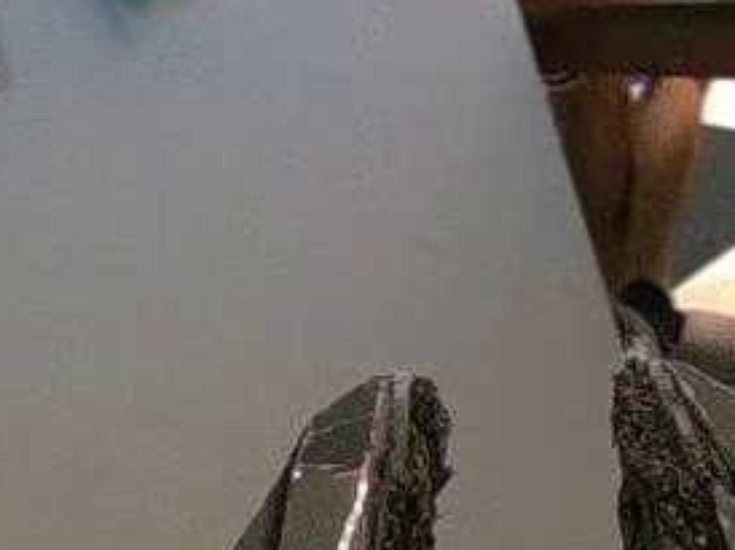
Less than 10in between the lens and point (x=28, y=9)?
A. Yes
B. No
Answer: B.
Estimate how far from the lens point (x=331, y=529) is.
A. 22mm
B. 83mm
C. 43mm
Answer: B.
